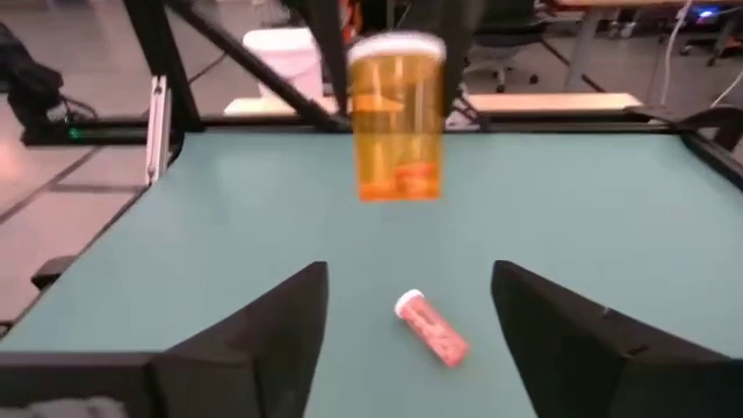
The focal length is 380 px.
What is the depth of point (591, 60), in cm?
338.0
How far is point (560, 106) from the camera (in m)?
0.63
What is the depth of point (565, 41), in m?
3.60
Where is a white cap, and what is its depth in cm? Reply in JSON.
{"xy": [392, 42], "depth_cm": 14.9}
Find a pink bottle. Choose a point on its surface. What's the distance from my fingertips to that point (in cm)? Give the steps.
Where the fingertips would meet: at (409, 275), depth ≈ 10.9 cm
Pink bottle: at (413, 309), depth ≈ 30.0 cm
Ahead = object depth - fingertip depth = 30.0 - 10.9 = 19.1 cm
Right of the fingertips ≈ 2.2 cm
Down from the fingertips ≈ 6.0 cm
Distance = √(ahead² + right² + down²) = √(19.1² + 2.2² + 6.0²) = 20.1 cm
